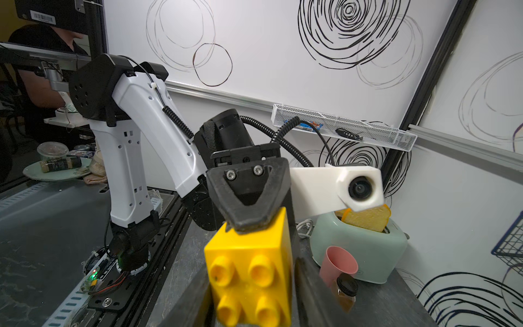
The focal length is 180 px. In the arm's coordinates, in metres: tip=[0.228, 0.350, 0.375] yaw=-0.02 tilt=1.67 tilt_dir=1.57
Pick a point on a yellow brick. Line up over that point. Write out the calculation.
Yellow brick: at (252, 271)
Going straight down, the gripper lands at: (257, 267)
Gap right in the picture ≈ -0.007 m
Gap up in the picture ≈ -0.022 m
Picture right, in the arm's axes = (cos(yaw), sin(yaw)) = (cos(-0.02), sin(-0.02)) = (1.000, -0.020)
Picture up, in the arm's axes = (-sin(yaw), cos(yaw)) = (0.020, 1.000)
Move = gap right × picture right + gap up × picture up = -0.007 × (1.000, -0.020) + (-0.022) × (0.020, 1.000) = (-0.007, -0.022) m
New position = tip + move = (0.228, 0.350) + (-0.007, -0.022) = (0.221, 0.328) m
Length of the move = √((-0.007)² + (-0.022)²) = 0.023 m
Lined up before the move (within 0.02 m)? 0.023 ≥ 0.02, so no
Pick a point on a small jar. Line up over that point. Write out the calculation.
Small jar: at (346, 289)
Going straight down, the gripper lands at: (257, 267)
Gap right in the picture ≈ 0.254 m
Gap up in the picture ≈ 0.210 m, after correcting for the viewing angle (in raw pixels, the point is below the landing spot)
Picture right, in the arm's axes = (cos(yaw), sin(yaw)) = (cos(-0.02), sin(-0.02)) = (1.000, -0.020)
Picture up, in the arm's axes = (-sin(yaw), cos(yaw)) = (0.020, 1.000)
Move = gap right × picture right + gap up × picture up = 0.254 × (1.000, -0.020) + 0.210 × (0.020, 1.000) = (0.258, 0.205) m
New position = tip + move = (0.228, 0.350) + (0.258, 0.205) = (0.486, 0.555) m
Length of the move = √(0.258² + 0.205²) = 0.330 m
Lined up before the move (within 0.02 m)? 0.330 ≥ 0.02, so no
